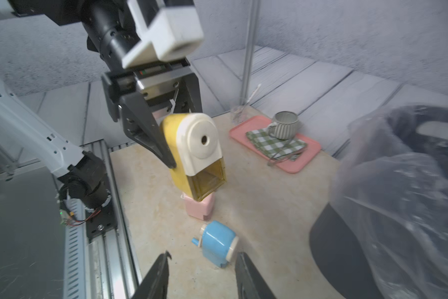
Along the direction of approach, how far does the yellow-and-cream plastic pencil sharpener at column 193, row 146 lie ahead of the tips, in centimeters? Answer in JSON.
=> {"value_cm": 8}
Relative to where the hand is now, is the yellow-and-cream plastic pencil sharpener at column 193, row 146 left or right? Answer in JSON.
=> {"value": "left"}
